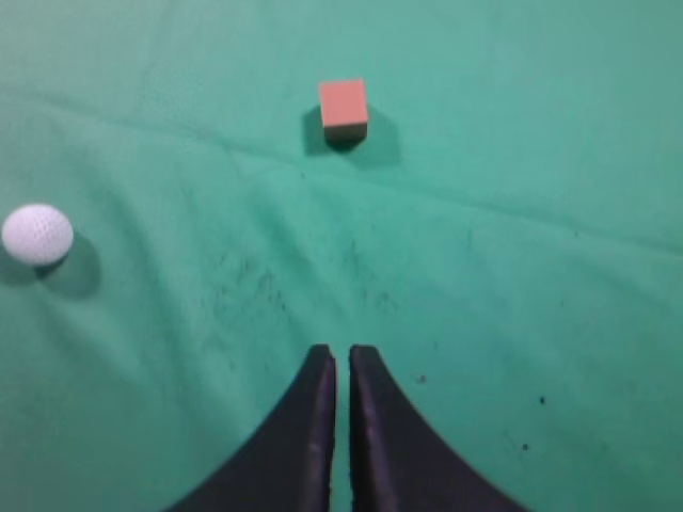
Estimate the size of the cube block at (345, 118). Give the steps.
Actual size ≈ 4.0 cm
Edge pixels: (342, 81), (347, 140)
Size in pixels = √((347 − 342)² + (140 − 81)²) = 59 px
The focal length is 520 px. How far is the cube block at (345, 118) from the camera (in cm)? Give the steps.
Distance = focal length × actual size / size in pixels = 520 × 4.0 / 59 = 35.3 cm
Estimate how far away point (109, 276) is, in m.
0.363
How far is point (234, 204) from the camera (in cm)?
37.1
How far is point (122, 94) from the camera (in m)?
0.389
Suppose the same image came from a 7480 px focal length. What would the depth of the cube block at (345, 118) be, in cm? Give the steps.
Distance = focal length × actual size / size in pixels = 7480 × 4.0 / 59 = 507.1 cm
